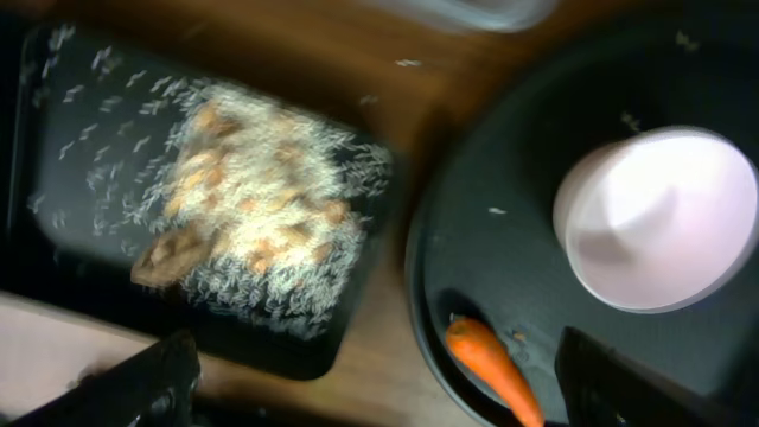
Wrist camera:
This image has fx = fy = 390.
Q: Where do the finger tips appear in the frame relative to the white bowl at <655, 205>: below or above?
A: Below
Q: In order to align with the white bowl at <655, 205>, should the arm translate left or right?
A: Right
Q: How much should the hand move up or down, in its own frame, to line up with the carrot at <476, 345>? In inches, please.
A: 5.7 in down
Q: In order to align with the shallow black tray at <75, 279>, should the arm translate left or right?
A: Left
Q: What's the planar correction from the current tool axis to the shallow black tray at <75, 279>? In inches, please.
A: 9.0 in left; 3.8 in down
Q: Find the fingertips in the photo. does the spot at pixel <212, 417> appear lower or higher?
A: Lower
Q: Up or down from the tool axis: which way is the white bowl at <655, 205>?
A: Down
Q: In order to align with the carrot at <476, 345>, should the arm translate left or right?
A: Right
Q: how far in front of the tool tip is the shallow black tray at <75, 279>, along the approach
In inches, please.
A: 6.5 in
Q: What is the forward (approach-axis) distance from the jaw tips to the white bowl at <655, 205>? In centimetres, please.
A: 18.4 cm
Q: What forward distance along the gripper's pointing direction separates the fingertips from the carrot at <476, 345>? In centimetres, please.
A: 14.7 cm
